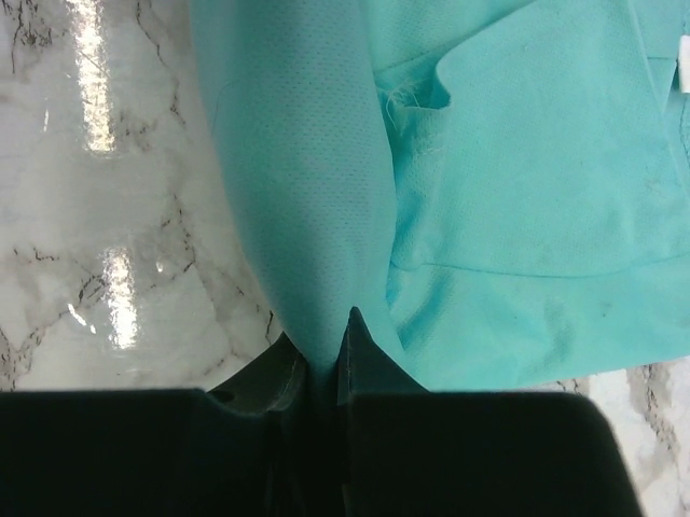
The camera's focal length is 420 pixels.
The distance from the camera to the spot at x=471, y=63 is 6.8in.
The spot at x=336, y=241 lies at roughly 4.3in from the camera.
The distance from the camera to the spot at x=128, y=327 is 6.5in.
